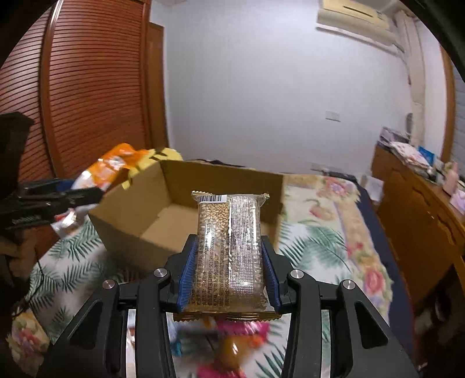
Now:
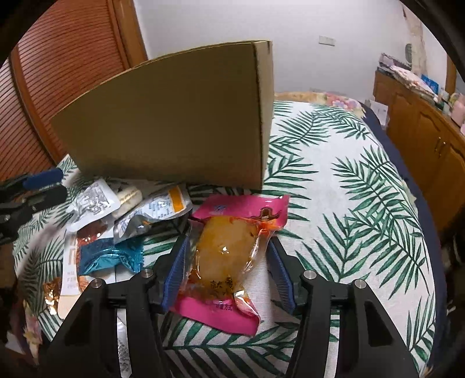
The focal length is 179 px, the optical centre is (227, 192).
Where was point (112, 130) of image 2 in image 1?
[158, 264]
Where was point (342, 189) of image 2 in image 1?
hidden
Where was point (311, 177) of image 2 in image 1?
hidden
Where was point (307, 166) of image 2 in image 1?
hidden
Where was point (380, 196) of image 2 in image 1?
hidden
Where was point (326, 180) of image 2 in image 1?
hidden
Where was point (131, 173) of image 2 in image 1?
hidden
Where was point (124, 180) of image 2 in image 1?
hidden
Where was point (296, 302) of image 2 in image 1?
on the gripper
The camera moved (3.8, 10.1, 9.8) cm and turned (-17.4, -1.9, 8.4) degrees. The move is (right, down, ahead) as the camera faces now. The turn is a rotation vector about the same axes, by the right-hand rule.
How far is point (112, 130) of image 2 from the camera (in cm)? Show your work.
Match in image 1: (158, 264)
Lens distortion: too large to triangulate
Depth ≈ 14.3 cm
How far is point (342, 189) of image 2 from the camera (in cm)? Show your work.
Match in image 1: hidden, so can't triangulate
Depth ≈ 14.9 cm
